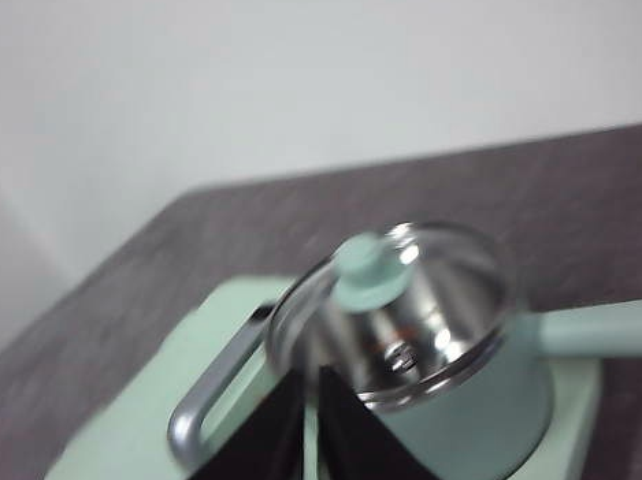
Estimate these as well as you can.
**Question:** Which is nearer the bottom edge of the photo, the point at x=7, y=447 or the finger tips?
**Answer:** The point at x=7, y=447.

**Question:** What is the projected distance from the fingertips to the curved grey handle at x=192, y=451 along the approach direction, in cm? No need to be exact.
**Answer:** 22 cm.

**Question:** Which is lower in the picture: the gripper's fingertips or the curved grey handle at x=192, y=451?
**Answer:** The curved grey handle at x=192, y=451.

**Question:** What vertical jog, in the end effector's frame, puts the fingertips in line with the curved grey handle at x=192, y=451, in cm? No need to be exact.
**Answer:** Down by 20 cm.

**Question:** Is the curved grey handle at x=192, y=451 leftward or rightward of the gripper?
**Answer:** Left.

